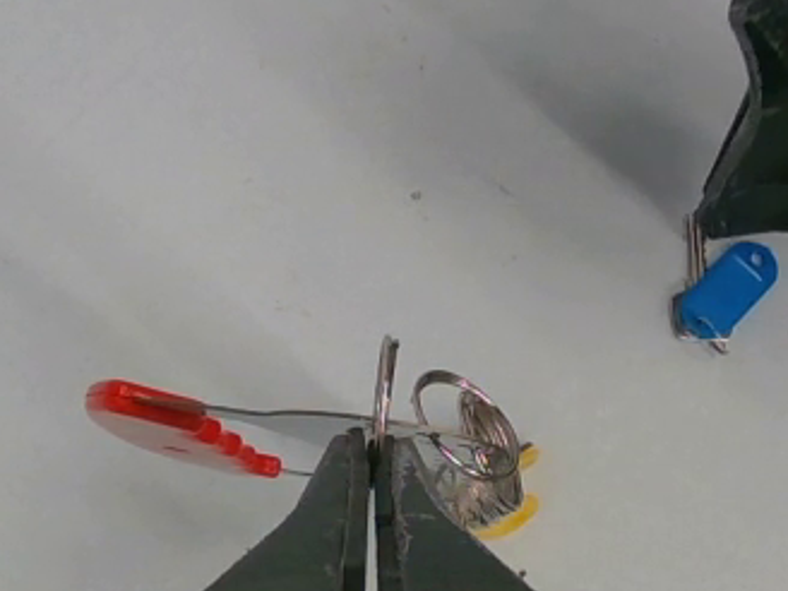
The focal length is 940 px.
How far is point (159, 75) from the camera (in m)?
0.39
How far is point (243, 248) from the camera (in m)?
0.37
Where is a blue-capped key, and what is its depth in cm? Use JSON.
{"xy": [741, 277], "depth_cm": 36.4}
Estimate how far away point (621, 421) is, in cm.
35.8
